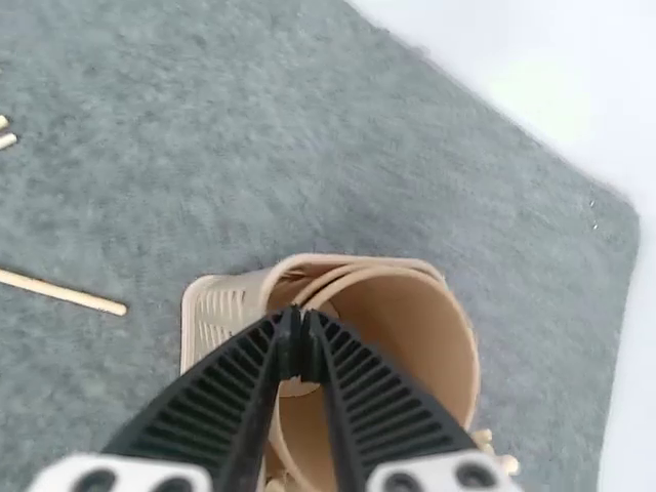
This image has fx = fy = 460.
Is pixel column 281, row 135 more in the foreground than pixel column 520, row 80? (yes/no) Yes
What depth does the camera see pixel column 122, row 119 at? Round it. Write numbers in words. Twenty-eight centimetres
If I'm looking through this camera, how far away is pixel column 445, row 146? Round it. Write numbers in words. Thirty-nine centimetres
